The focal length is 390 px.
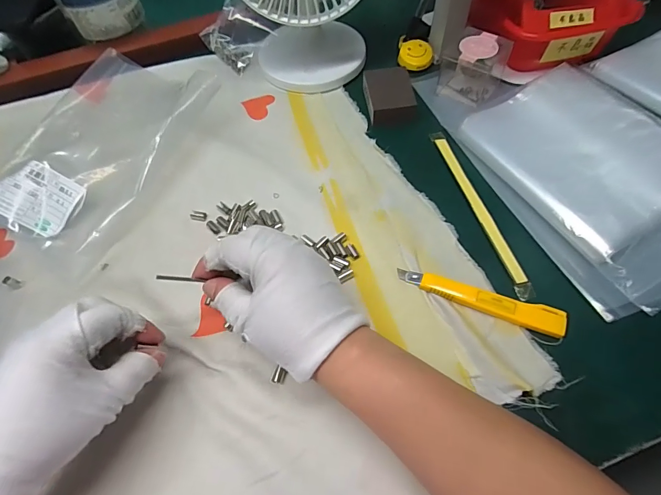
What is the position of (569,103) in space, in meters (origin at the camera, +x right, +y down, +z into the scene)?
(0.247, -0.149, 0.398)

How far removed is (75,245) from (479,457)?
1.233ft

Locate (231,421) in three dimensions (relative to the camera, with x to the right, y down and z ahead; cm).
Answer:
(-7.2, 12.7, 28.1)

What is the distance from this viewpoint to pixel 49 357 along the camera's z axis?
0.217 m

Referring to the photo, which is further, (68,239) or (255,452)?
(68,239)

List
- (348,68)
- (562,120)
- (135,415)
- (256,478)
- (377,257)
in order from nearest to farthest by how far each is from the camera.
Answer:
(256,478) → (135,415) → (377,257) → (562,120) → (348,68)

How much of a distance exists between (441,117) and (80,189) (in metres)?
0.387

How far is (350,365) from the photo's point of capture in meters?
0.233

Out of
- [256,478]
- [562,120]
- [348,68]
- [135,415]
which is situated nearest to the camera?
[256,478]

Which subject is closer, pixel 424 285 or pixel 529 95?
pixel 424 285

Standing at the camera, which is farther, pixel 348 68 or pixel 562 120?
pixel 348 68

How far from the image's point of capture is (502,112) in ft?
1.337

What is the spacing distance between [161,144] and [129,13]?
0.866ft

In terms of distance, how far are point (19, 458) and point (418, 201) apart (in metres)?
0.341

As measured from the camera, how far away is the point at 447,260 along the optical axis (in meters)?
0.341

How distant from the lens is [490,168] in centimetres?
39.3

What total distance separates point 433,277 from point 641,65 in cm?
37.5

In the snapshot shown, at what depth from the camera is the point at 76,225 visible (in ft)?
1.227

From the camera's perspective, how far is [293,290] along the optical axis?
0.780ft

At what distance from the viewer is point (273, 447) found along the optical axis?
0.270 metres

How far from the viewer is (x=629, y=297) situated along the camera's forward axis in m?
0.304

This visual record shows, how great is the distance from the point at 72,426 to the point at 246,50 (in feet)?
1.524

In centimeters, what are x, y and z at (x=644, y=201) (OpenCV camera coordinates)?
(27.4, -4.0, 33.7)
